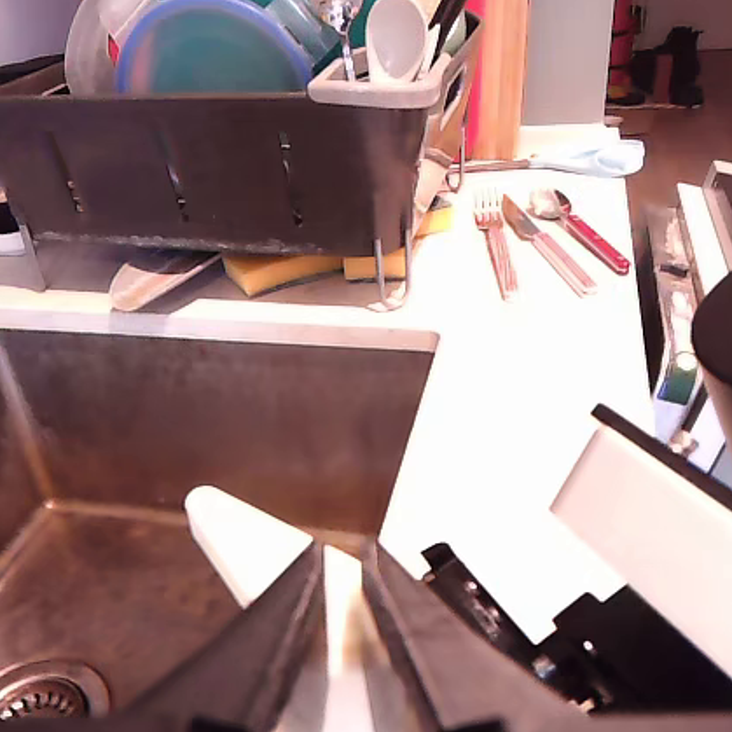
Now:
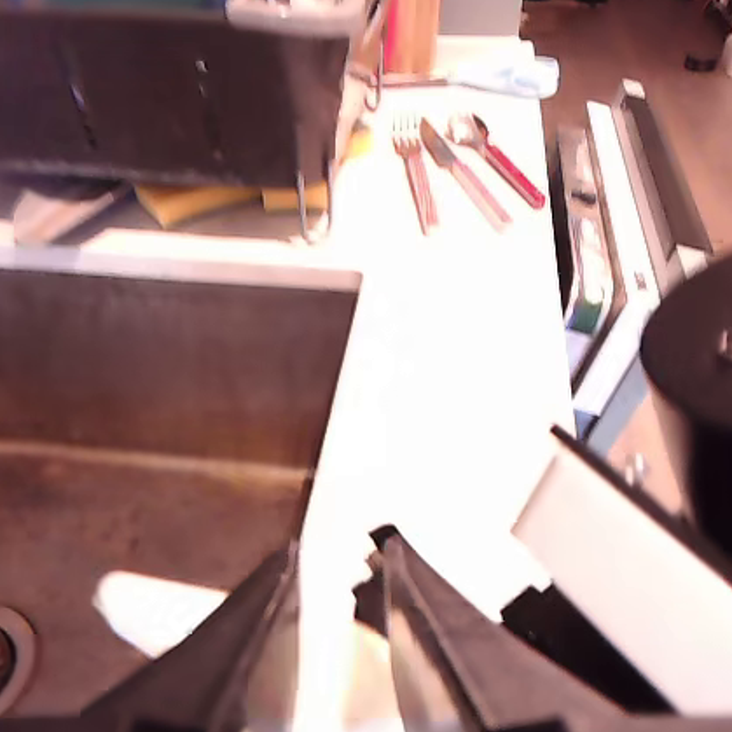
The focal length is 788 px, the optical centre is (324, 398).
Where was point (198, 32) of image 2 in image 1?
[281, 109]
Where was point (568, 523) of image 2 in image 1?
[606, 492]
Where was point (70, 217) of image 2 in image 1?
[163, 285]
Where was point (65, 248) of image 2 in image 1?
[157, 315]
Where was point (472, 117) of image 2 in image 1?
[554, 192]
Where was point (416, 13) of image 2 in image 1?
[499, 103]
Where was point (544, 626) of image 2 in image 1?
[596, 631]
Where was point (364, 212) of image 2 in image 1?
[443, 280]
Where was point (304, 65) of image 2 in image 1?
[382, 137]
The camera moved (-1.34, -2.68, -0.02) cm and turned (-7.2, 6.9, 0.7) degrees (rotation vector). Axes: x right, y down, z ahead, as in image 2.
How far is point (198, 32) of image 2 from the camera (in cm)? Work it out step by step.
Same point in image 1: (281, 109)
Lens distortion: small
Corrected for the turn = (281, 109) rotated by (7.2, -6.9, -0.7) degrees = (175, -14)
Shift in y = -14 - 32 = -46 px
Pixels from centre = -14 - 398 = -412 px
Depth = (focal length * move down - pixels from centre * move ahead) / shift = (788 * (-2.68) - (-412) * (-0.02)) / (-46) = (-2111.84 - 8.24) / (-46) = -2120.08 / (-46) = 46.1 cm
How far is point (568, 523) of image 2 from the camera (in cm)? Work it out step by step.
Same point in image 1: (606, 492)
Lens distortion: small
Corrected for the turn = (606, 492) rotated by (7.2, -6.9, -0.7) degrees = (502, 388)
Shift in y = 388 - 523 = -135 px
Pixels from centre = 388 - 398 = -10 px
Depth = (focal length * move down - pixels from centre * move ahead) / shift = (788 * (-2.68) - (-10) * (-0.02)) / (-135) = (-2111.84 - 0.2) / (-135) = -2112.04 / (-135) = 15.6 cm
